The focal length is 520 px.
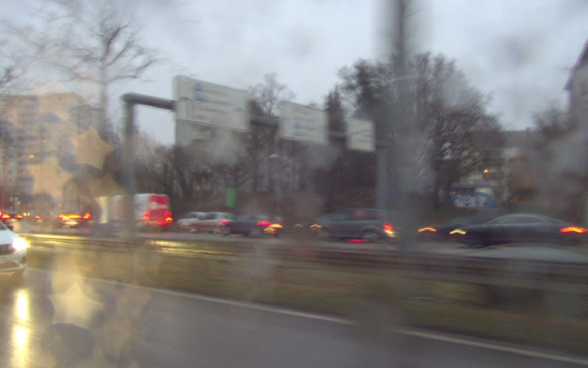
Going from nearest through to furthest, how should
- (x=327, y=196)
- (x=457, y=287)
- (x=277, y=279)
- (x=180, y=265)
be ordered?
(x=457, y=287) → (x=277, y=279) → (x=180, y=265) → (x=327, y=196)

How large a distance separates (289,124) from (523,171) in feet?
69.0

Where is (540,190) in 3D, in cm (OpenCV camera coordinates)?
(1955, 57, 4111)

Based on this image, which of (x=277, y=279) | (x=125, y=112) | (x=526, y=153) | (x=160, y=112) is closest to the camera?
(x=277, y=279)

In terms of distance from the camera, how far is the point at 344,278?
10603 millimetres

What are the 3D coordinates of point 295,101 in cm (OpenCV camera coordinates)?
(8, -447, 2883)

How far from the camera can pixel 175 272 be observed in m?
10.5

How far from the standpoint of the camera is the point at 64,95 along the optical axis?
65.1 feet

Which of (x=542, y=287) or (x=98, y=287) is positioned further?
(x=98, y=287)

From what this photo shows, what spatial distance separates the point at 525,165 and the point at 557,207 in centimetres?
703

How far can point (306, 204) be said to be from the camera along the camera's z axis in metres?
47.0

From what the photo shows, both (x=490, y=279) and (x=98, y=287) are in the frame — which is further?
(x=98, y=287)

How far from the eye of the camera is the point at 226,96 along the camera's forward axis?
24724 millimetres

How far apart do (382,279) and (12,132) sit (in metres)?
22.7

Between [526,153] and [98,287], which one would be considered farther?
[526,153]

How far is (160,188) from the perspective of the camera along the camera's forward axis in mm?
66976

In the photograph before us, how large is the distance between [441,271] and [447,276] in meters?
0.10

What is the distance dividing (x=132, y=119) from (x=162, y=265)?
1090cm

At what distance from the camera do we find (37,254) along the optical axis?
16168mm

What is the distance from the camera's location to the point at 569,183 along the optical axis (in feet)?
119

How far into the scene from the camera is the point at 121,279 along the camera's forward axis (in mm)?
10226

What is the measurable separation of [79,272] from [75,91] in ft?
37.6

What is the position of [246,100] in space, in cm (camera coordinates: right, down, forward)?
(-239, -407, 2584)
